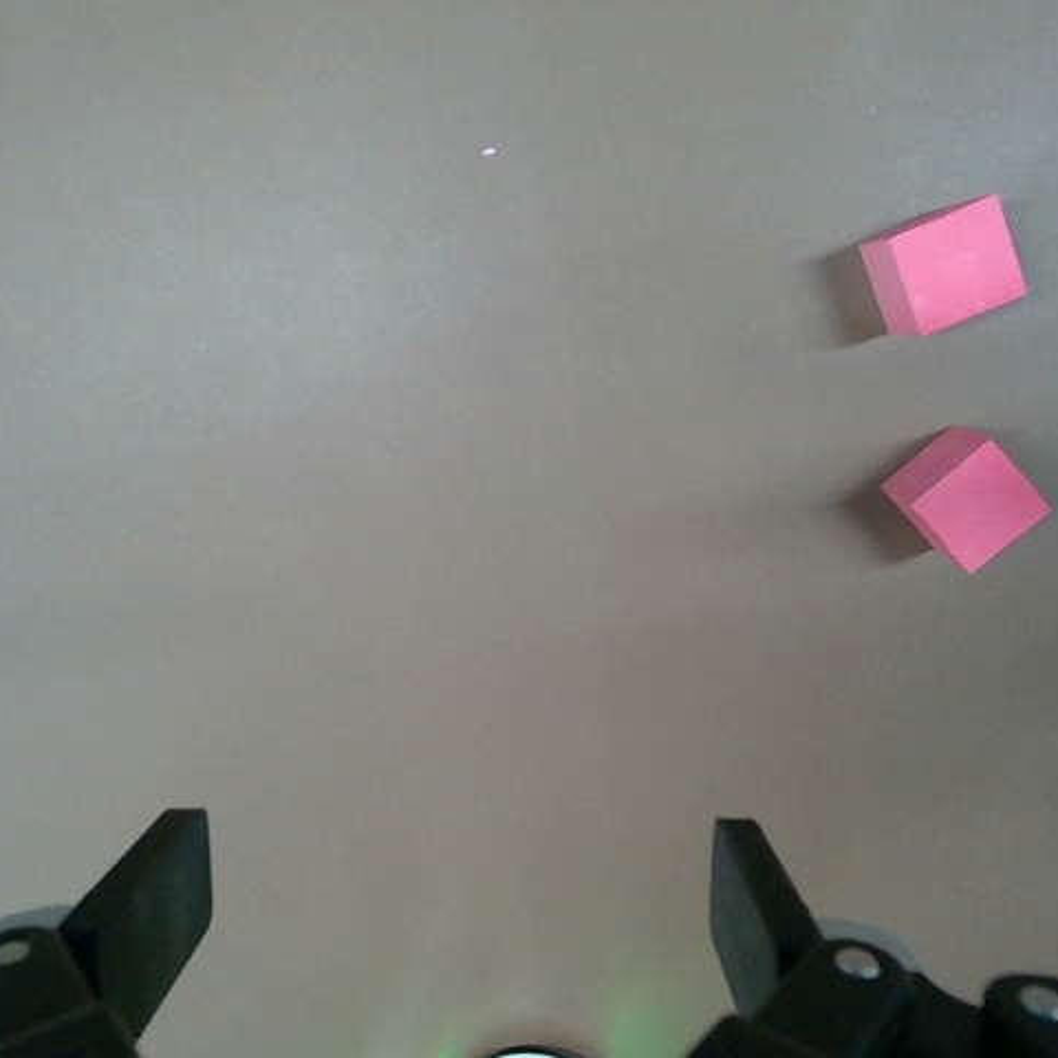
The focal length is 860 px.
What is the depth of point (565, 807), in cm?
65.1
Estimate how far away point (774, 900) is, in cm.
12.0
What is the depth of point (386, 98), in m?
0.536
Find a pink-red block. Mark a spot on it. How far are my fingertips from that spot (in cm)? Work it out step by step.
Where the fingertips would meet: at (462, 861), depth ≈ 16.4 cm
Pink-red block: at (962, 490), depth ≈ 50.8 cm
Forward = object depth − fingertip depth = 50.8 − 16.4 = 34.4 cm
Right of the fingertips ≈ 27.7 cm
Down from the fingertips ≈ -9.1 cm
Straight-line distance = √(forward² + right² + down²) = √(34.4² + 27.7² + (-9.1)²) = 45.1 cm
